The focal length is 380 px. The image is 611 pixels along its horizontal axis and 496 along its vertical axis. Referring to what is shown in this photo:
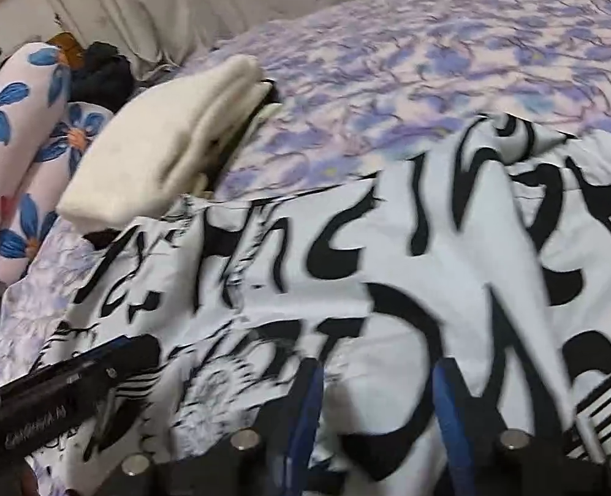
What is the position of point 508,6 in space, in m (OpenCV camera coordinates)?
(0.315, -0.421, 0.468)

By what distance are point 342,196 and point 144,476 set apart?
212 mm

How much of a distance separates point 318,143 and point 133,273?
9.34 inches

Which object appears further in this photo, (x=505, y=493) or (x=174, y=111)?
(x=174, y=111)

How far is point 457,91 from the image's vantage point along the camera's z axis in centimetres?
34.6

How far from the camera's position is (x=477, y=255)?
0.534 feet

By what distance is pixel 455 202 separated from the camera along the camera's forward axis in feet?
0.601

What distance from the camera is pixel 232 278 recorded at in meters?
0.261

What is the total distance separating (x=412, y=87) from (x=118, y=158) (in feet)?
1.321

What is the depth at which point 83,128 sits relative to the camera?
2.887 feet

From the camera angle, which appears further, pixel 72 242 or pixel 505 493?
pixel 72 242

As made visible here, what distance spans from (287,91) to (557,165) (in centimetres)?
43.2

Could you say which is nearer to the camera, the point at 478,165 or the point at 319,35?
the point at 478,165

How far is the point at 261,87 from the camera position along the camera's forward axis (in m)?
0.506

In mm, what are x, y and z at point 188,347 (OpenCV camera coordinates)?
(-81, 65, 238)

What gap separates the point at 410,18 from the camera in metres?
0.561

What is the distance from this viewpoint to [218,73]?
0.464 m

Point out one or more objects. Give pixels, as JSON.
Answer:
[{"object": "garment", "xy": [438, 265]}]
